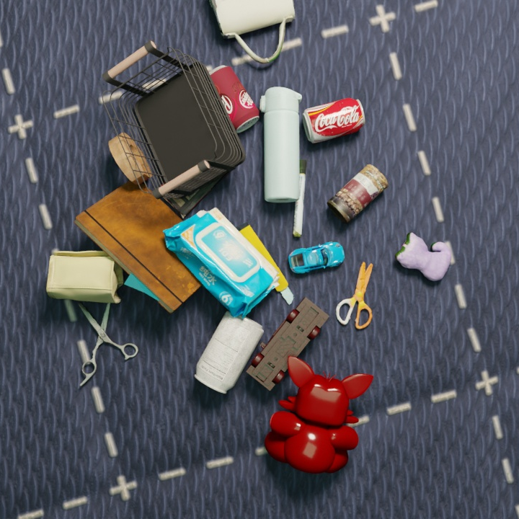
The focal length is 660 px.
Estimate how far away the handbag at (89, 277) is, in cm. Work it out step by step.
Edges: (46, 277), (123, 277)
Real size across the line of sight: about 13.6 cm
Apparent size = 123 - 46 = 77 px
Depth = focal length * real size / apparent size = 660 * 13.6 / 77 = 116.6 cm
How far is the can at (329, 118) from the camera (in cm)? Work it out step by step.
Edges: (304, 128), (364, 111)
Real size across the line of sight: about 11.5 cm
Apparent size = sqrt((364 - 304)^2 + (128 - 111)^2) = 62 px
Depth = focal length * real size / apparent size = 660 * 11.5 / 62 = 122.4 cm
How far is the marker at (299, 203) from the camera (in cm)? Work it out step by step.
Edges: (303, 159), (297, 238)
Real size across the line of sight: about 14.9 cm
Apparent size = sqrt((303 - 297)^2 + (238 - 159)^2) = 79 px
Depth = focal length * real size / apparent size = 660 * 14.9 / 79 = 124.5 cm
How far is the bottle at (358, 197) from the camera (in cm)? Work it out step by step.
Edges: (337, 213), (381, 172)
Real size across the line of sight: about 11.1 cm
Apparent size = sqrt((381 - 337)^2 + (213 - 172)^2) = 60 px
Depth = focal length * real size / apparent size = 660 * 11.1 / 60 = 122.1 cm
